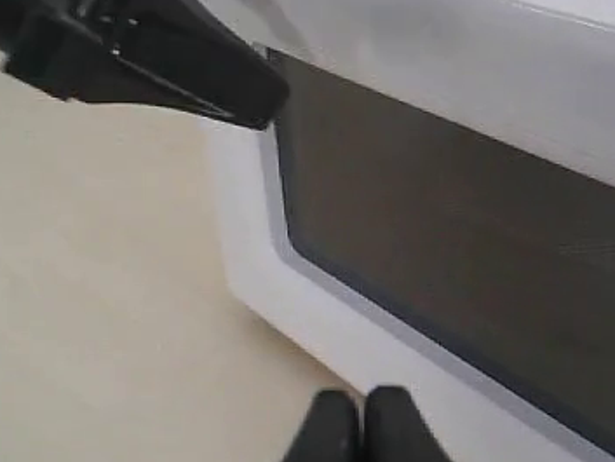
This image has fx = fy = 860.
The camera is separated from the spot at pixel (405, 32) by 34 centimeters.
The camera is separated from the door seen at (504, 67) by 30 centimeters.
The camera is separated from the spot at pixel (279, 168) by 47 centimeters.
